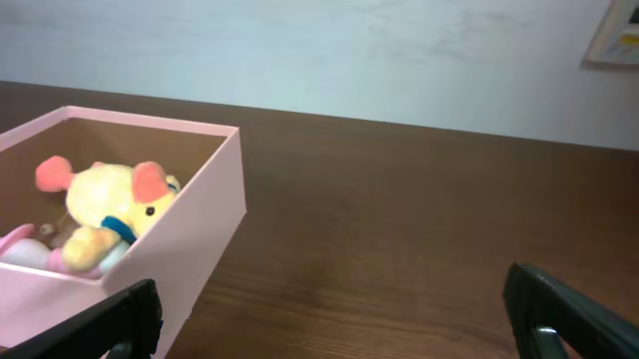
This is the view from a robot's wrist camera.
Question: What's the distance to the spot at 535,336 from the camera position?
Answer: The depth is 7.7 cm.

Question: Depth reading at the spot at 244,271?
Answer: 29.6 cm or so.

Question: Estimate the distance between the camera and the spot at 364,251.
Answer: It's 32.4 cm away.

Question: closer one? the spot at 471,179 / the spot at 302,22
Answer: The closer one is the spot at 471,179.

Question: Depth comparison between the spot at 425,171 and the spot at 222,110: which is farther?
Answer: The spot at 222,110 is the farther one.

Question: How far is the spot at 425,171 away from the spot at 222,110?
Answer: That's roughly 37.1 cm.

